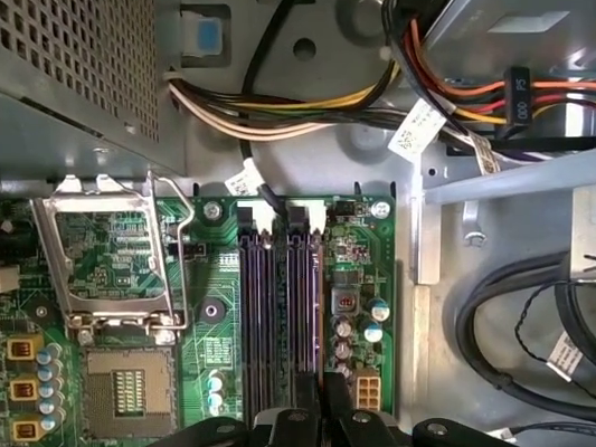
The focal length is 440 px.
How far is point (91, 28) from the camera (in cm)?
10.3
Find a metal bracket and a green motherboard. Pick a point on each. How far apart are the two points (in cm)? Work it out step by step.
Metal bracket: at (152, 313), depth ≈ 18.8 cm
Green motherboard: at (36, 406), depth ≈ 19.4 cm
Gap in the image plane ≈ 6.9 cm
Depth gap = 19.4 - 18.8 = 0.6 cm
Distance = √(gap in the image plane² + depth gap²) = √(6.9² + 0.6²) = 6.9 cm
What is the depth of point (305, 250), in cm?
17.7
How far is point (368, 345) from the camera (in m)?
0.194
